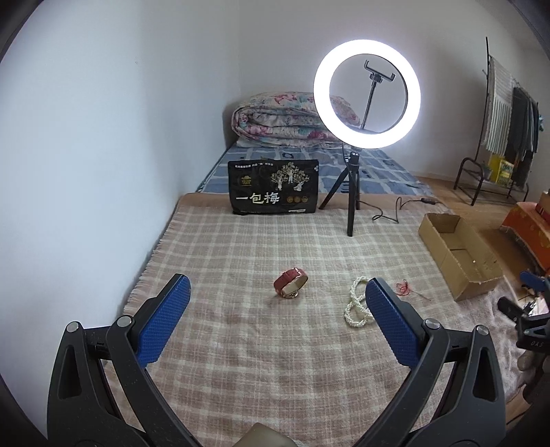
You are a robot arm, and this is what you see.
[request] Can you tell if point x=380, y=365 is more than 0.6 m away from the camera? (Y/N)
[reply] N
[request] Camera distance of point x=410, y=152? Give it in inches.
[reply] Estimated at 65.3 in.
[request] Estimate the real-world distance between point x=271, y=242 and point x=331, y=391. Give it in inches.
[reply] About 13.3 in.
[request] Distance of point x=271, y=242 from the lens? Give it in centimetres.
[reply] About 48.2 cm from the camera.
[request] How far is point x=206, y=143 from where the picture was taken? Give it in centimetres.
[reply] Roughly 84.7 cm.
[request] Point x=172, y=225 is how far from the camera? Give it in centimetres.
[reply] 52.3 cm.
